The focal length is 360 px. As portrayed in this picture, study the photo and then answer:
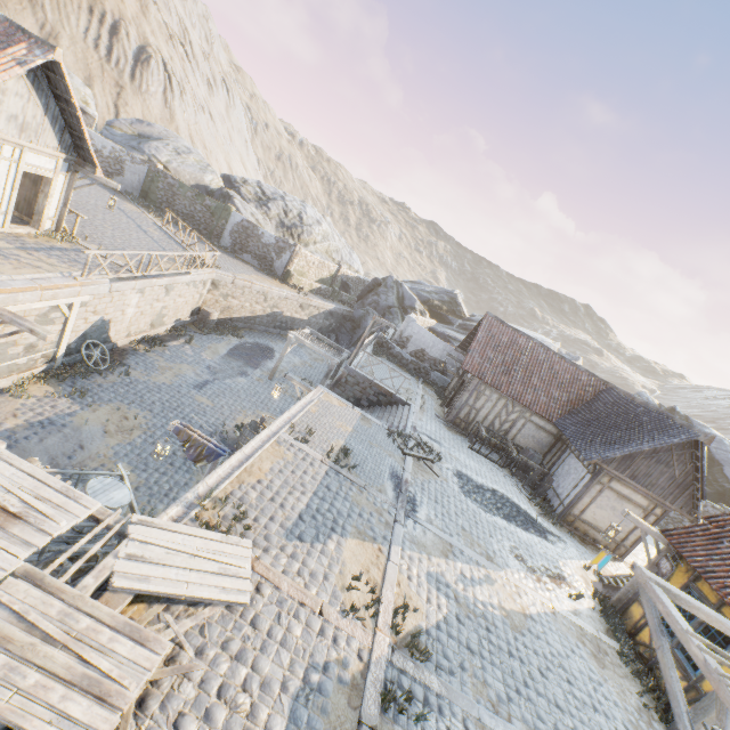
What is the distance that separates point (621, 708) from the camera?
795 centimetres

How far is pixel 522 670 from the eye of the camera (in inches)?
295

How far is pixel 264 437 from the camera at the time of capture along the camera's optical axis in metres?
9.87

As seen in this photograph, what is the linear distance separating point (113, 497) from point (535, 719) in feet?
30.5

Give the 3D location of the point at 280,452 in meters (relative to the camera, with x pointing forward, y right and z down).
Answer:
(9.70, -2.26, 2.32)

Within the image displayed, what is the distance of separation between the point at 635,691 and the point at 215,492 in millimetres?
10871

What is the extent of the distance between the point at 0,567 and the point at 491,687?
26.0 ft

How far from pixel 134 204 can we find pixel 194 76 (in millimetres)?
52282

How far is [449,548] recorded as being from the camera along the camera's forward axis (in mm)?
9859

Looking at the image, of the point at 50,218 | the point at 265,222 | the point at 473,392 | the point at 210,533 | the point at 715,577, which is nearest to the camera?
the point at 210,533

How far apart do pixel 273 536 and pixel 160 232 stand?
2343 centimetres

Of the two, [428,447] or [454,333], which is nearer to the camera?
[428,447]

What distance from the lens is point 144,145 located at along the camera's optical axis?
29.9 metres

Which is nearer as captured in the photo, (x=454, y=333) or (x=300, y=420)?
(x=300, y=420)

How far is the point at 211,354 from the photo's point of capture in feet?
65.5

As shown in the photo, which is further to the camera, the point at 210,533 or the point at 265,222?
the point at 265,222

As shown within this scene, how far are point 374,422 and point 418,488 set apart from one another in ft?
11.9

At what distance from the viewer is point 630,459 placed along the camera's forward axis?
1433 centimetres

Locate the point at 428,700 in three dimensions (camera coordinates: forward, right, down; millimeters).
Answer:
(5922, 1027, 5450)

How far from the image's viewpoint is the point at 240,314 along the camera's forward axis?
25.1 meters

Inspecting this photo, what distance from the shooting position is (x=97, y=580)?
4.84m

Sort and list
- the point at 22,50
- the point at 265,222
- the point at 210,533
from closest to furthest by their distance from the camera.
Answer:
the point at 210,533
the point at 22,50
the point at 265,222

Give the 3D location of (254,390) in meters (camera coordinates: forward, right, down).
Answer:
(18.89, -5.70, 1.33)
